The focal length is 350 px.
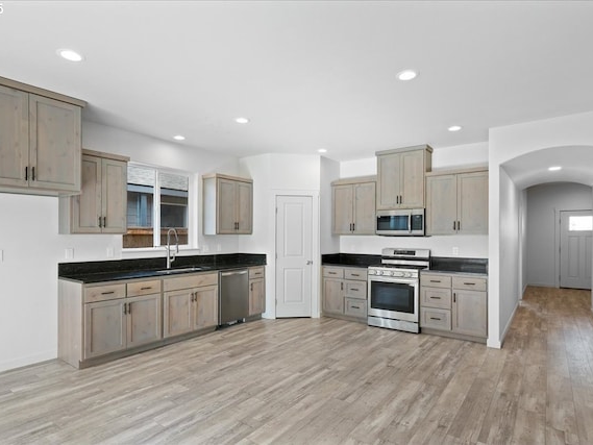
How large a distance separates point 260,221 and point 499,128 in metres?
3.75

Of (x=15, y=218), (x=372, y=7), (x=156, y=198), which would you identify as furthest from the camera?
(x=156, y=198)

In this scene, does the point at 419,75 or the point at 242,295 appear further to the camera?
the point at 242,295

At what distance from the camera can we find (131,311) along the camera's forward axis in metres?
4.07

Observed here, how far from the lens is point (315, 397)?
10.2 ft

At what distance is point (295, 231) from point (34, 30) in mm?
4380

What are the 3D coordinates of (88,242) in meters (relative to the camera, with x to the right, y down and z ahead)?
(-2.56, 0.24, 4.28)

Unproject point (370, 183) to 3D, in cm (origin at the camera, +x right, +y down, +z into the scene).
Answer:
(125, -65, 603)

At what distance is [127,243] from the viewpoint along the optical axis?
490 cm

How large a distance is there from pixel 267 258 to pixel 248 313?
3.10 feet

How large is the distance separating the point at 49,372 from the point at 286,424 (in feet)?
8.53

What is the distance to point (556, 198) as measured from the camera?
9446 mm

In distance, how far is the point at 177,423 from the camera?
8.69 ft

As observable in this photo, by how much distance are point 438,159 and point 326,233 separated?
2.20 meters

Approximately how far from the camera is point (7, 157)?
10.3 ft

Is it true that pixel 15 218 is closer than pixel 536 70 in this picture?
No

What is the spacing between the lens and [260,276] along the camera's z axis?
587 cm

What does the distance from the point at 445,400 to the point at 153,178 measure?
15.0 feet

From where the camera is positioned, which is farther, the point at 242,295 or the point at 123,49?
the point at 242,295

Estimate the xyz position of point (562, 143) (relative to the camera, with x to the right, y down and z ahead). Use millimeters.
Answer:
(3026, -902, 4109)

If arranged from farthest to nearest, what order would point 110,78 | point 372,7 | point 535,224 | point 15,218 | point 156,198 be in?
point 535,224, point 156,198, point 15,218, point 110,78, point 372,7

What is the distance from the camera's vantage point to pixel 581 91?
134 inches

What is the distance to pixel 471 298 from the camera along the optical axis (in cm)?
478
